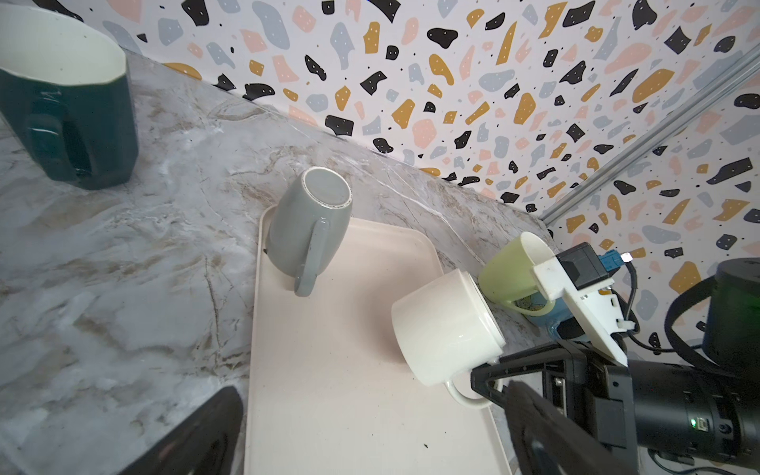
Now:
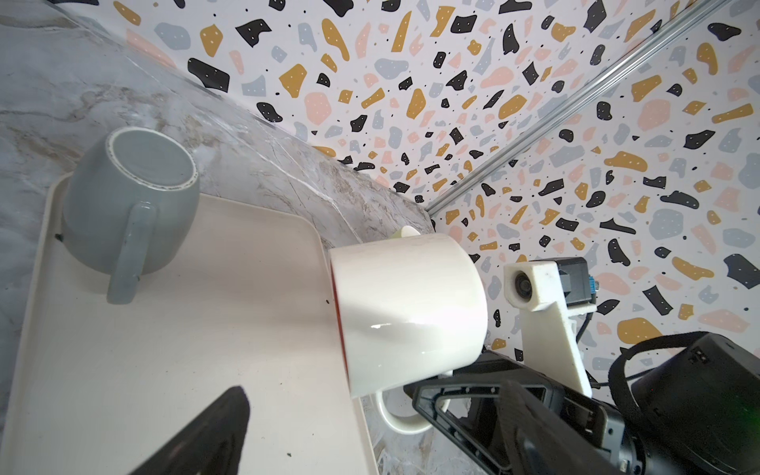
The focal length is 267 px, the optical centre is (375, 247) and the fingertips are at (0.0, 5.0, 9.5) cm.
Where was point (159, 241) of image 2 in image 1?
[327, 248]
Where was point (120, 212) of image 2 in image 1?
[308, 227]
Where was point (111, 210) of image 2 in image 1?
[303, 226]
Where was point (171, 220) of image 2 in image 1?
[334, 231]
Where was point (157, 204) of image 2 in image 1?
[329, 219]
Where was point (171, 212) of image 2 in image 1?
[334, 226]
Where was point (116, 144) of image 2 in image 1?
[306, 179]
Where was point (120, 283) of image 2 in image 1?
[306, 279]
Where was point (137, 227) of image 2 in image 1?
[317, 237]
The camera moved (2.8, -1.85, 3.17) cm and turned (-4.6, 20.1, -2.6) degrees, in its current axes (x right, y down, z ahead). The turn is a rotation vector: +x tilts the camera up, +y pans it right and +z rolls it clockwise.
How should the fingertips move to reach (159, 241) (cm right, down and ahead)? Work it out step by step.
In image 1: (327, 248)
Lens distortion: small
Corrected for the turn = (327, 248) rotated by (4.6, -20.1, 2.6) degrees = (219, 220)
Shift in x = 219 - 159 = 60 px
Pixels from centre = 219 - 375 = -156 px
Depth = (focal length * move right - pixels from centre * move ahead) / shift = (267 * 2.8 - (-156) * 3.17) / 60 = (747.6 - (-494.52)) / 60 = 1242.12 / 60 = 20.7 cm
Right of the camera = (x - centre x) * depth / focal length = (159 - 375) * 20.7 / 267 = -16.7 cm
Down from the camera = (y - centre y) * depth / focal length = (241 - 247) * 20.7 / 267 = -0.5 cm
Offset = (right, down, depth) - fingertips = (-16.7, -0.5, 20.7) - (0.0, 5.0, 9.5) = (-16.7, -5.5, 11.2) cm
Would the fingertips close on that exact spot? no
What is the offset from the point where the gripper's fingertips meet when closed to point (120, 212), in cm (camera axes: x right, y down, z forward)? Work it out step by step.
In image 1: (308, 227)
Lens distortion: small
Corrected for the turn = (308, 227) rotated by (4.6, -20.1, 2.6) degrees = (194, 194)
Shift in x = 194 - 120 = 74 px
Pixels from centre = 194 - 375 = -181 px
Depth = (focal length * move right - pixels from centre * move ahead) / shift = (267 * 2.8 - (-181) * 3.17) / 74 = (747.6 - (-573.77)) / 74 = 1321.37 / 74 = 17.9 cm
Right of the camera ≈ -17.2 cm
Down from the camera ≈ -2.2 cm
Offset = (right, down, depth) - fingertips = (-17.2, -2.2, 17.9) - (0.0, 5.0, 9.5) = (-17.2, -7.2, 8.4) cm
Would the fingertips close on that exact spot? no
